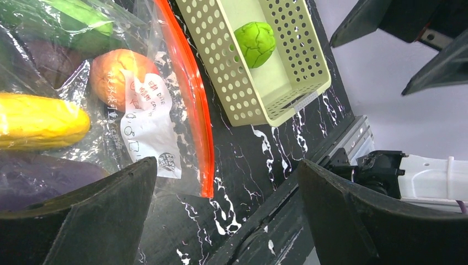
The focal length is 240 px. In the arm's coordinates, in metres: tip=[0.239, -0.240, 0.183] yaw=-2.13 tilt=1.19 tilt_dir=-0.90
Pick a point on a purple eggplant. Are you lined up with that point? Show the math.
Purple eggplant: pixel (40, 176)
Going straight down, the gripper lands at: (134, 171)
Offset right in the picture ≈ -0.089 m
Offset up in the picture ≈ -0.009 m
Picture right, in the arm's axes = (cos(yaw), sin(yaw)) = (cos(-2.13), sin(-2.13)) = (-0.531, -0.848)
Picture up, in the arm's axes = (-sin(yaw), cos(yaw)) = (0.848, -0.531)
Move = offset right × picture right + offset up × picture up = -0.089 × (-0.531, -0.848) + (-0.009) × (0.848, -0.531) = (0.040, 0.080) m
Target = tip + move = (0.239, -0.240) + (0.040, 0.080) = (0.279, -0.160) m
Distance to move = √(0.040² + 0.080²) = 0.089 m
Lined up (within 0.02 m)? 0.089 ≥ 0.02, so no
